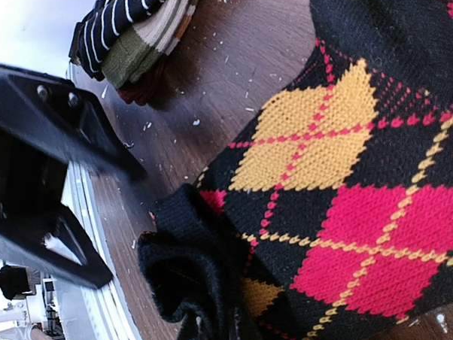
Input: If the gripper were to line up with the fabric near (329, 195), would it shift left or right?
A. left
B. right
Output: B
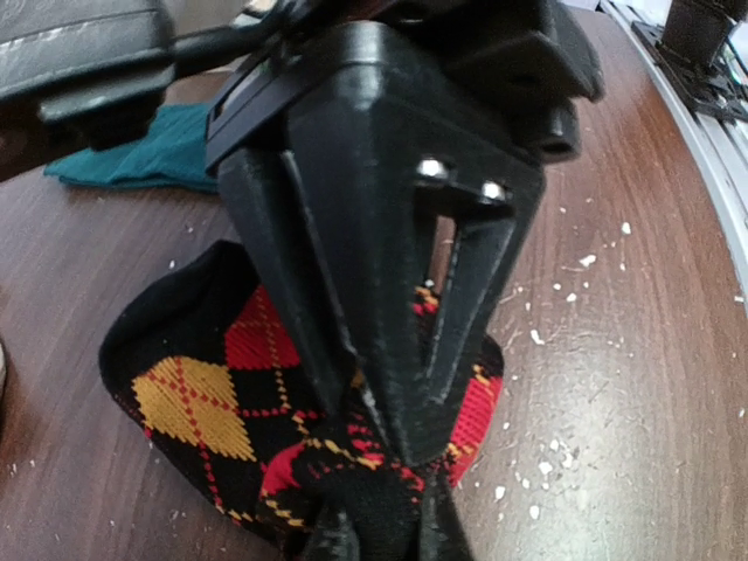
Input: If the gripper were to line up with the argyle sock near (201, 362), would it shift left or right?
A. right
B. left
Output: B
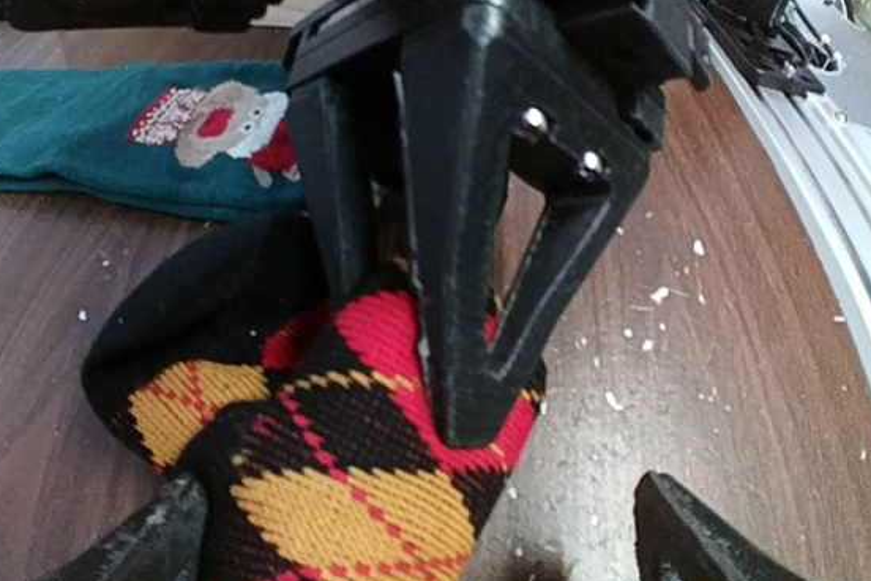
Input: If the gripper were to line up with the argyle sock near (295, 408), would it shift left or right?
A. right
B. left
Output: B
